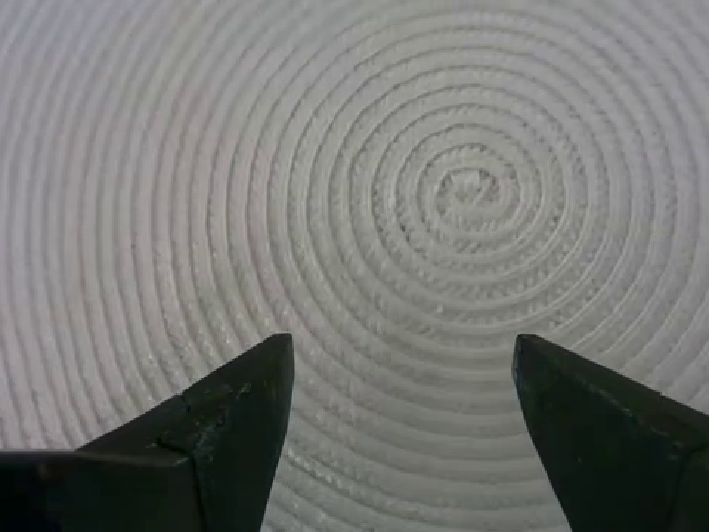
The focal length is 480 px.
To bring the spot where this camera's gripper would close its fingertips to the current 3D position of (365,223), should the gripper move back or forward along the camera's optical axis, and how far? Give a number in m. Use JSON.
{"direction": "forward", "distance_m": 0.022}

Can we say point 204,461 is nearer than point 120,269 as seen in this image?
Yes

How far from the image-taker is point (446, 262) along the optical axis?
0.127 metres

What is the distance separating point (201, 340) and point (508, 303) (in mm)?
83

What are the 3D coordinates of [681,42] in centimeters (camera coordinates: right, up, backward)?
(8.9, 6.1, -12.8)

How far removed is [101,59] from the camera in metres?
0.145

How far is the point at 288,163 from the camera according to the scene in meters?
0.136

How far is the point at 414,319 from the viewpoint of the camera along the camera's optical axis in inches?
4.91

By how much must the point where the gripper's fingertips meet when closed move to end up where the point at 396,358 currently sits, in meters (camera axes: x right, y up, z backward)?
(-0.001, -0.004, -0.015)

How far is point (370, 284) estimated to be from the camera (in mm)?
127

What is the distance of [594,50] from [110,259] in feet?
0.485

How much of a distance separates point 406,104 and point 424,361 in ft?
0.232

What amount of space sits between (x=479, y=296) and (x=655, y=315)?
45 mm

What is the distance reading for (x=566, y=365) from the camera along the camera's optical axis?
0.086 meters

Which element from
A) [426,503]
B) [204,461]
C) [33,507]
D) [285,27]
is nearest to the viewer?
[33,507]

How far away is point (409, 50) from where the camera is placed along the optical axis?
136 millimetres

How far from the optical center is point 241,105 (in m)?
0.139

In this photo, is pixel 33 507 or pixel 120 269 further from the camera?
pixel 120 269

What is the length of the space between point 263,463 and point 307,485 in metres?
0.043

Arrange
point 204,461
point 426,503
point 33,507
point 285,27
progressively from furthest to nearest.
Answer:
point 285,27 → point 426,503 → point 204,461 → point 33,507

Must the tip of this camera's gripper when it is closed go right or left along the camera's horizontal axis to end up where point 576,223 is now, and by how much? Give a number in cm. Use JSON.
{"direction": "right", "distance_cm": 4.7}

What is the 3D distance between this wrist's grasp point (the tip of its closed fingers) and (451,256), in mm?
32

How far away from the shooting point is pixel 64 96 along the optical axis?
0.145 meters

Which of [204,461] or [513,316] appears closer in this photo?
[204,461]

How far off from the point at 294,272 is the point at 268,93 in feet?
0.172

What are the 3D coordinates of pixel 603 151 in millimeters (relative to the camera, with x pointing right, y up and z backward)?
(67, 31, -127)

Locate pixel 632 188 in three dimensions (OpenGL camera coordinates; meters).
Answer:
(0.074, 0.021, -0.125)
